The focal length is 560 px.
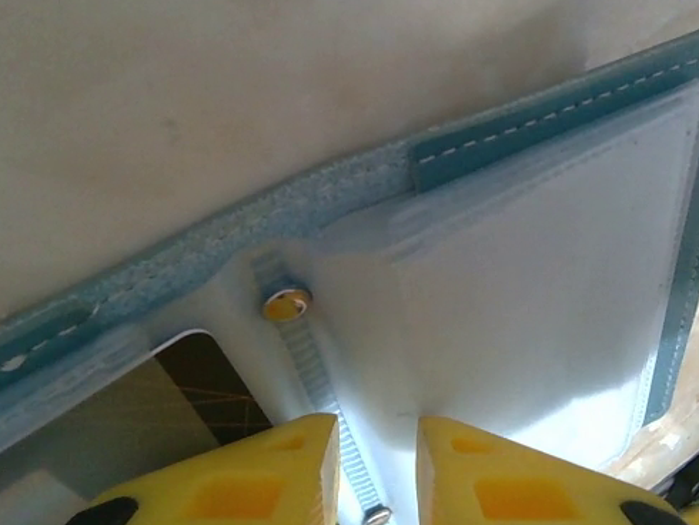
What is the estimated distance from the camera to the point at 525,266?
0.268ft

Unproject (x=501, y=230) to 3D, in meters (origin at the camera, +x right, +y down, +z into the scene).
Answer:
(0.021, -0.004, 0.076)

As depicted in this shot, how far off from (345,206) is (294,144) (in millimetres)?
11

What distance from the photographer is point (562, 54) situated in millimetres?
85

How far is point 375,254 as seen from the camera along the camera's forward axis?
0.07m

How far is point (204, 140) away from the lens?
0.06 meters

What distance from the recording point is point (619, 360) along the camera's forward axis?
0.365ft

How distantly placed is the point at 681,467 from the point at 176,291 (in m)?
0.33

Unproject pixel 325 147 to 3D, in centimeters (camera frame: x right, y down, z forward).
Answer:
(-0.3, -1.5, 7.2)

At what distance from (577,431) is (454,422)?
0.163 ft

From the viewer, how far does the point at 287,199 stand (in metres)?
0.07

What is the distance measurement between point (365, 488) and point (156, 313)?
6.3 centimetres

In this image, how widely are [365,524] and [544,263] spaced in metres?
0.07

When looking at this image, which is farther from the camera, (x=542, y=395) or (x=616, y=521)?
(x=542, y=395)

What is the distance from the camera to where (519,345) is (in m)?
0.09

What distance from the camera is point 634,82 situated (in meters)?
0.08

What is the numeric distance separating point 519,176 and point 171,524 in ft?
0.19

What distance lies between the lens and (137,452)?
80 mm

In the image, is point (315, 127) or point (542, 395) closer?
point (315, 127)

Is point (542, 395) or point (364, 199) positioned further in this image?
point (542, 395)

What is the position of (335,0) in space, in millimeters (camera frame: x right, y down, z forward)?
(-2, -30, 62)
